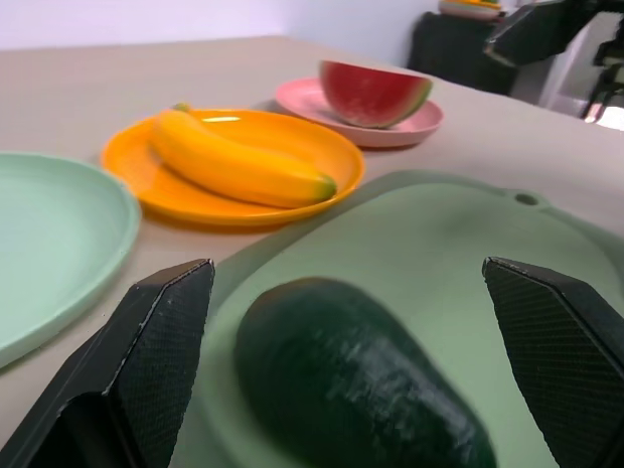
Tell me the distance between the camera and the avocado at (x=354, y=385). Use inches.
4 inches
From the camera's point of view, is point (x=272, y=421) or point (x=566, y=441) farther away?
point (x=272, y=421)
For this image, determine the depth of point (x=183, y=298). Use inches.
3 inches
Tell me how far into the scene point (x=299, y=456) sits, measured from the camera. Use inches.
5 inches
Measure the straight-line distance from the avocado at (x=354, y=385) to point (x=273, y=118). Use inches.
12 inches
